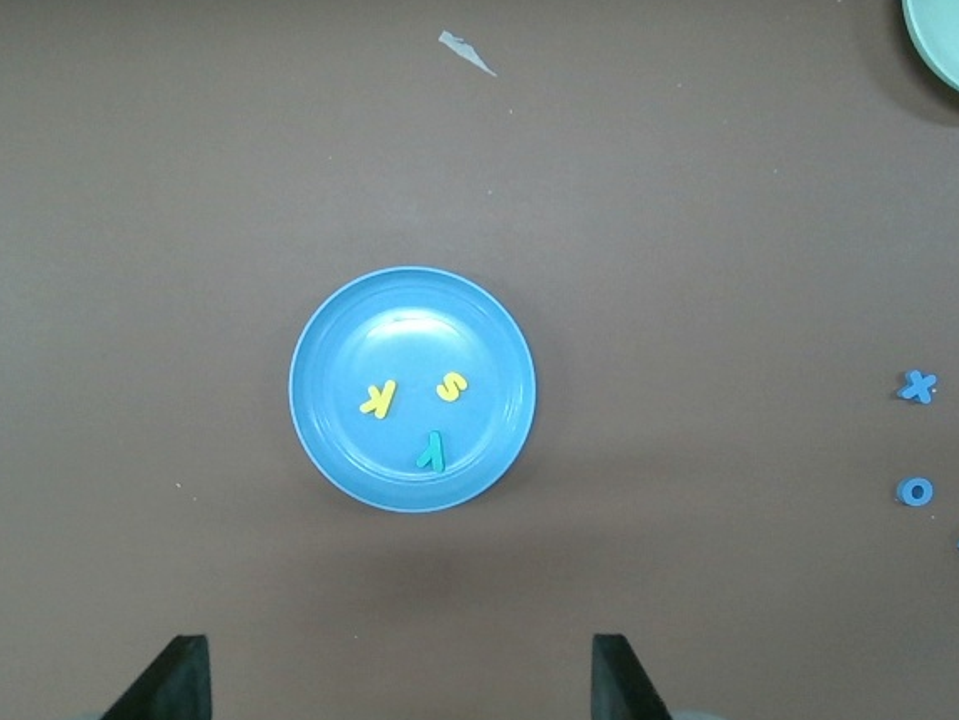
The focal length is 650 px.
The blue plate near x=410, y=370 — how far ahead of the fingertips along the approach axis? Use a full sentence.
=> The forward offset of the blue plate near x=410, y=370 from the gripper's fingertips along the gripper's pointing direction is 37.6cm.
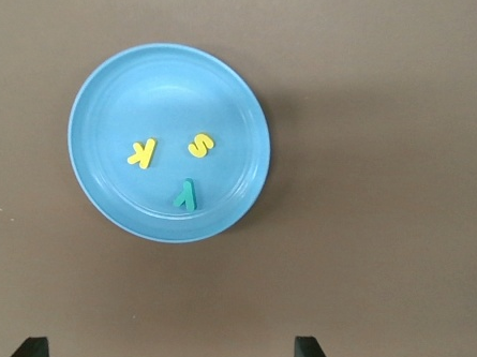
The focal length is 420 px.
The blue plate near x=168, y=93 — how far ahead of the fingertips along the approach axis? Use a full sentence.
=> The forward offset of the blue plate near x=168, y=93 from the gripper's fingertips along the gripper's pointing direction is 24.5cm.
